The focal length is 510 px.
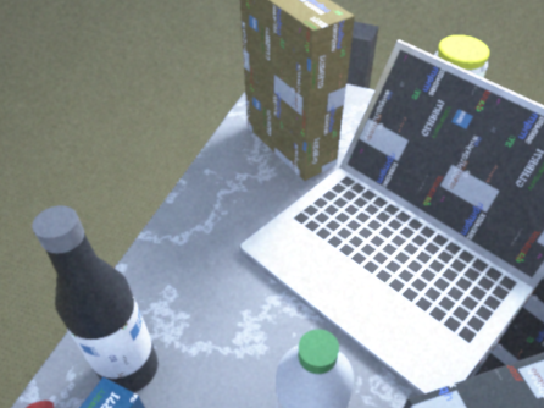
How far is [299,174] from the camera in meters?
0.727

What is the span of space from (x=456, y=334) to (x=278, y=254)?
225mm

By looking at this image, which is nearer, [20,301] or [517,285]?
[517,285]

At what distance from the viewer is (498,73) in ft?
7.626

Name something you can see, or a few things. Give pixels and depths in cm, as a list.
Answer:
- box (294, 69): 62.2 cm
- laptop (437, 218): 64.3 cm

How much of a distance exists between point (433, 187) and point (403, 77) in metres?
0.147

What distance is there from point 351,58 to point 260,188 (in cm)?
102.8

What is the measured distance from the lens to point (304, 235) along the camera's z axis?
63.9cm

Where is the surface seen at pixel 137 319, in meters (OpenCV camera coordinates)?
(-0.121, 0.104, 0.458)

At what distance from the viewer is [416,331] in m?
0.542

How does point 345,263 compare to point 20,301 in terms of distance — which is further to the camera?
point 20,301

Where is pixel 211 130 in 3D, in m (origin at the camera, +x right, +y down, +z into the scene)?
(-0.238, -0.291, 2.046)

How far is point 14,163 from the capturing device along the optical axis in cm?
191.7

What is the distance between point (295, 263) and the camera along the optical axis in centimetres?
60.9

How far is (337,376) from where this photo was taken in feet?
1.230

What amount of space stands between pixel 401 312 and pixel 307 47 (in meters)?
0.317

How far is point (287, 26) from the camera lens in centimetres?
59.8
